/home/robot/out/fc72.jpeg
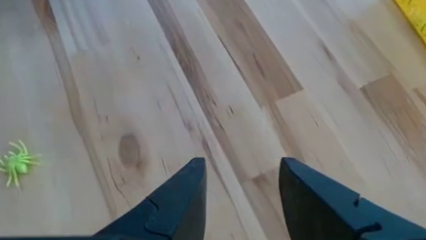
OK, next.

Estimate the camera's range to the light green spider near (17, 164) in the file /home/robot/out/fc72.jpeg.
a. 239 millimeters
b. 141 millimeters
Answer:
a
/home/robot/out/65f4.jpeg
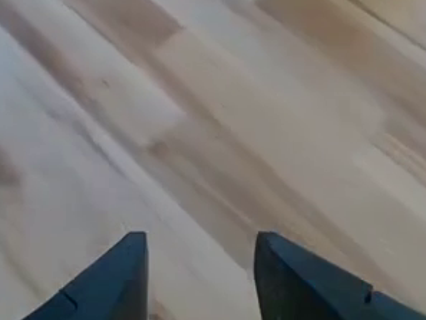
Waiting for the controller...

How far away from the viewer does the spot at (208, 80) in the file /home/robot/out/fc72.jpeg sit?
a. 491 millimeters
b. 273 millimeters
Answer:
b
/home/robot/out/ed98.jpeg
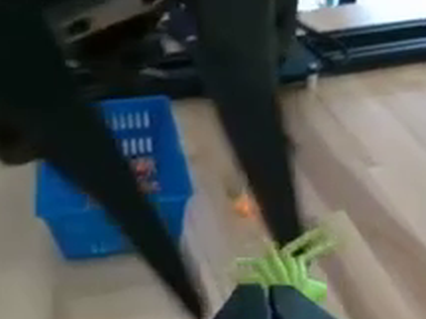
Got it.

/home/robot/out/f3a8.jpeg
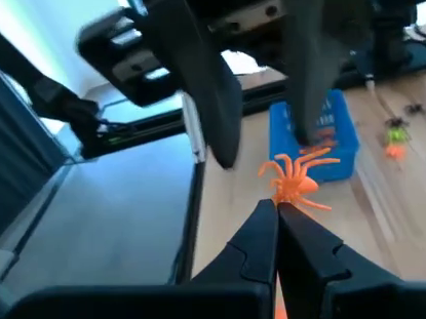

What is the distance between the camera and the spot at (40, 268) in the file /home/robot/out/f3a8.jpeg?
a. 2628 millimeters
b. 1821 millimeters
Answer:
b
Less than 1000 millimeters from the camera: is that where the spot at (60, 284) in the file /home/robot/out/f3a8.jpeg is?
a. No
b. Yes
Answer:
a
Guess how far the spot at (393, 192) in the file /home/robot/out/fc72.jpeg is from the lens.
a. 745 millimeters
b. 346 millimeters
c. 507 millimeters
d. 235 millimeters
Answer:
d
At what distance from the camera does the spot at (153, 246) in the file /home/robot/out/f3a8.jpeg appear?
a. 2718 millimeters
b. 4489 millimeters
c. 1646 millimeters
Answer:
c
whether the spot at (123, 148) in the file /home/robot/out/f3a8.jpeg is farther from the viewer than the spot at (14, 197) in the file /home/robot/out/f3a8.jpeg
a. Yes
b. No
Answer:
b
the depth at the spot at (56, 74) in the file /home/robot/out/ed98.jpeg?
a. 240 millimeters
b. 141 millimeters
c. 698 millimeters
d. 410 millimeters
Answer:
b
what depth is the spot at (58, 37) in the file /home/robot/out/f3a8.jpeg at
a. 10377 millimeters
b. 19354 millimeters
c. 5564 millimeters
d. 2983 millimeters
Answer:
d
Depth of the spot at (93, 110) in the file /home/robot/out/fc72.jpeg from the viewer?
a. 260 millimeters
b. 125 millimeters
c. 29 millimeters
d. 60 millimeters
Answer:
a
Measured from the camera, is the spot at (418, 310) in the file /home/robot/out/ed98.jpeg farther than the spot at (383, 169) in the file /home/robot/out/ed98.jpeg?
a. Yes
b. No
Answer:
b
